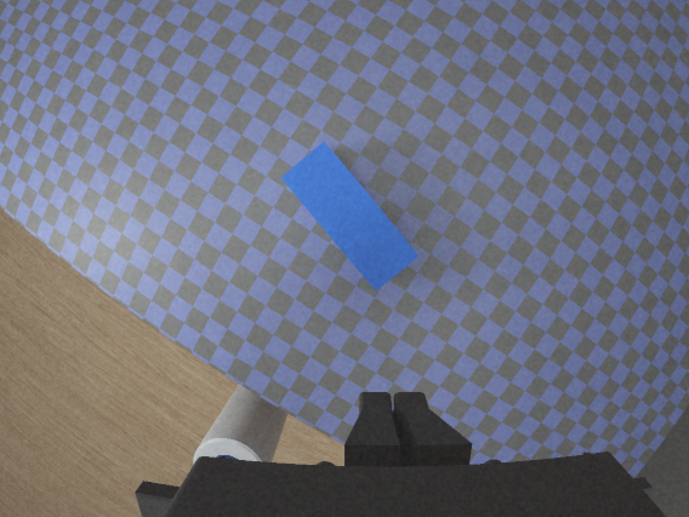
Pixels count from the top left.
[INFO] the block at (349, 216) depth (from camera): 38 cm.
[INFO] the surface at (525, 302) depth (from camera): 45 cm.
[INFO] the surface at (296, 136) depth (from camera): 44 cm.
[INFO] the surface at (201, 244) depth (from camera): 45 cm.
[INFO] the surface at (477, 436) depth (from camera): 47 cm.
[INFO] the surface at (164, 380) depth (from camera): 138 cm.
